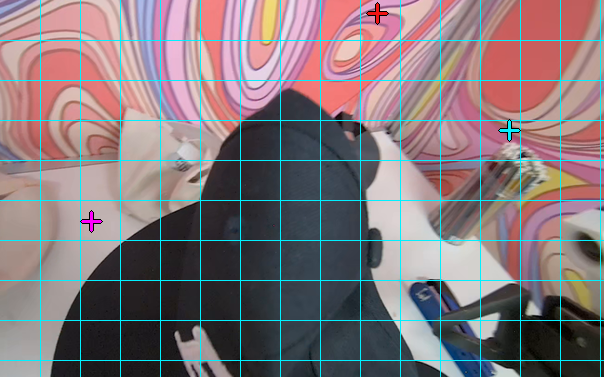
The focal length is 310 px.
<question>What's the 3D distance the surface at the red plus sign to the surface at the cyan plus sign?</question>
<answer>It's about 36.2 centimetres.</answer>
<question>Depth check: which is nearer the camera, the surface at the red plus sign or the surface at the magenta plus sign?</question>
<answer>The surface at the magenta plus sign, by the look of it.</answer>
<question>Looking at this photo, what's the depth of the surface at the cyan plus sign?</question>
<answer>72.6 centimetres or so.</answer>
